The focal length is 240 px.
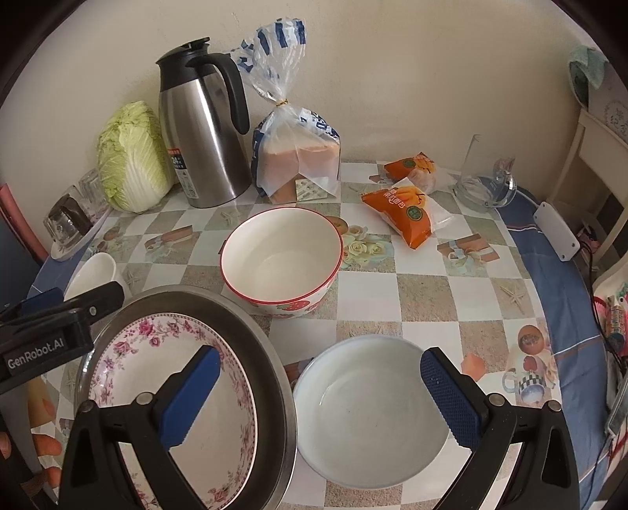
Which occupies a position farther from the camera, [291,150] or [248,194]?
[248,194]

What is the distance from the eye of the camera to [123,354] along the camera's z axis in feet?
0.555

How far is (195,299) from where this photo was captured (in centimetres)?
19.1

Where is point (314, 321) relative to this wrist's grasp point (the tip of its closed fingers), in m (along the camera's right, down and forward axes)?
(-0.005, 0.008, 0.108)

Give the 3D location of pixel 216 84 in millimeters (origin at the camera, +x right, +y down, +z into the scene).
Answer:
(-143, -271, 235)

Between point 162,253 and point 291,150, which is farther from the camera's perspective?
point 162,253

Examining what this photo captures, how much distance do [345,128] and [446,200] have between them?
0.720 ft

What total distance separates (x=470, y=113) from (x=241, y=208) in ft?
1.479

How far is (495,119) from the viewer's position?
29.6 cm

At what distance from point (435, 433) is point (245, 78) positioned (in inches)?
16.30

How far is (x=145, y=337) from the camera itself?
0.594 feet

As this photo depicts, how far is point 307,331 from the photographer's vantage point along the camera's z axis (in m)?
0.232

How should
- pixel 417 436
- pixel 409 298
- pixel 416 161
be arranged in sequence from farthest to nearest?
pixel 416 161 > pixel 409 298 > pixel 417 436

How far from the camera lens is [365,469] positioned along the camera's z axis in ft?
0.441

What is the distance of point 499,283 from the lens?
0.815 feet

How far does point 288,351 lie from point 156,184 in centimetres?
36.8

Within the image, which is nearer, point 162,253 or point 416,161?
point 162,253

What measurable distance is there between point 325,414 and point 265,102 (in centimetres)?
44.9

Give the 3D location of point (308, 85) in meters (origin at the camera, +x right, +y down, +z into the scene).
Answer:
(-0.017, -0.322, 0.312)

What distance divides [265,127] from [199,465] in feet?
1.196

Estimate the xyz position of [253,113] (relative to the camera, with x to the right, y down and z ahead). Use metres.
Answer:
(-0.114, -0.288, 0.345)

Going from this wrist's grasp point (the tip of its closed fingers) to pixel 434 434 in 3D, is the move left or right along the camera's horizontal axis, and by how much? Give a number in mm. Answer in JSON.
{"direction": "right", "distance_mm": 83}

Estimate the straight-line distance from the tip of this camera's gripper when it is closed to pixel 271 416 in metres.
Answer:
0.063

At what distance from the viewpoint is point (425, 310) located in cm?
23.7

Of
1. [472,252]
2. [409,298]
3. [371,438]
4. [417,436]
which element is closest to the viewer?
[417,436]

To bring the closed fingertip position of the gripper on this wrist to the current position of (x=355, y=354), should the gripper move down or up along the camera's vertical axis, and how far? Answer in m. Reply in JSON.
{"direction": "down", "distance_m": 0.022}

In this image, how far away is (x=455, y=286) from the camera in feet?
0.823
